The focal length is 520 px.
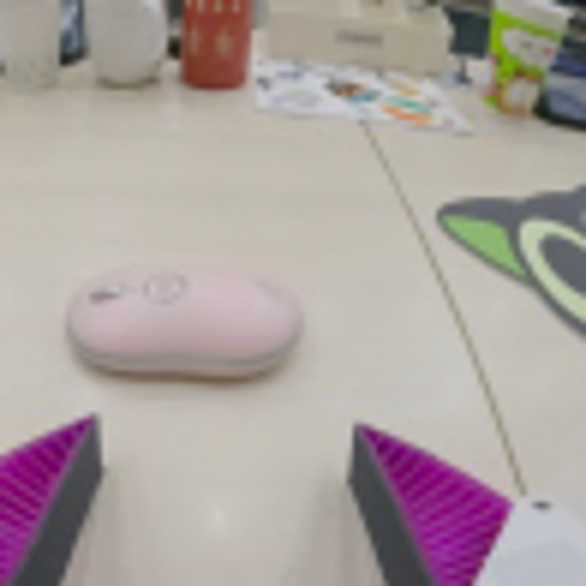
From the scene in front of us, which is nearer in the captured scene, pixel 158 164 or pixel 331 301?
pixel 331 301

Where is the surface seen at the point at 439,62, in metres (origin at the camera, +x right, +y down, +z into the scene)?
(0.180, -0.264, 0.558)

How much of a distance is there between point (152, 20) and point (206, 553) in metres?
0.393

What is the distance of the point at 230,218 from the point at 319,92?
0.228 meters

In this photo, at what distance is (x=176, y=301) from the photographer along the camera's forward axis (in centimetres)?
22.0

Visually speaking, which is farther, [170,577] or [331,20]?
[331,20]

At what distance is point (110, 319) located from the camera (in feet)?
0.705

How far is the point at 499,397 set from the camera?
24.4 cm

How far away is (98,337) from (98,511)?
0.246 ft

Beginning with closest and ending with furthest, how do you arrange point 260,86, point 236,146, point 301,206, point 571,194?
point 301,206 → point 236,146 → point 571,194 → point 260,86

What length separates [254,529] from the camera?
0.183 m

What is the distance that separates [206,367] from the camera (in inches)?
8.74

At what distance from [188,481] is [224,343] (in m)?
0.060

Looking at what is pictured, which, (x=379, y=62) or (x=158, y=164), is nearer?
(x=158, y=164)

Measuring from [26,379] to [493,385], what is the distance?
0.223 meters

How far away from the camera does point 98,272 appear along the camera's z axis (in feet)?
0.877

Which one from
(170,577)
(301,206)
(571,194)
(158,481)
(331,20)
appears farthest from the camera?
(331,20)

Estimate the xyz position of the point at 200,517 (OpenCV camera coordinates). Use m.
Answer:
(-0.032, 0.085, 0.183)

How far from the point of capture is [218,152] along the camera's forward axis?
374mm

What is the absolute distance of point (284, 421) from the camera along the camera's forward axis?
220mm

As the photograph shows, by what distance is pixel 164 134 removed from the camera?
0.385m

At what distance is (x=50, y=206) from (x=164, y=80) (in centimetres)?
22.0

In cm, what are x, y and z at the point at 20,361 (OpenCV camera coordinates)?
(-12.3, 3.4, 21.6)
